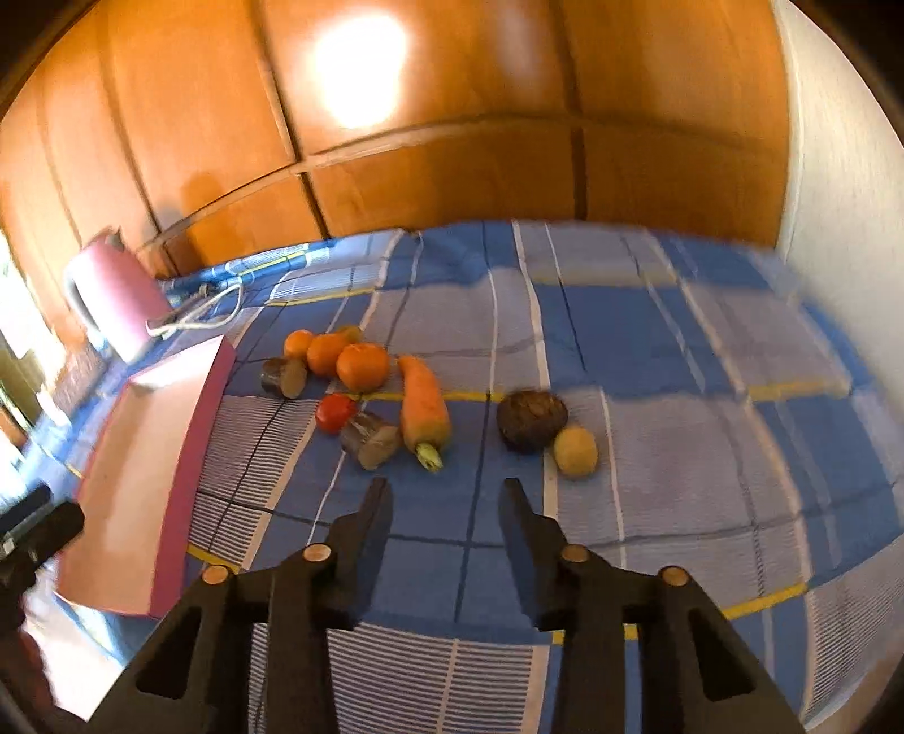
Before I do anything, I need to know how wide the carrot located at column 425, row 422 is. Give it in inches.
1 inch

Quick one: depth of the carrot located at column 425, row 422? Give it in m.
0.20 metres

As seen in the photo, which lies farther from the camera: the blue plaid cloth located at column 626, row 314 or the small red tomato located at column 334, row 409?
the blue plaid cloth

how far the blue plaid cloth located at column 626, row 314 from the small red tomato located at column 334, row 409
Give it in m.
0.26 metres

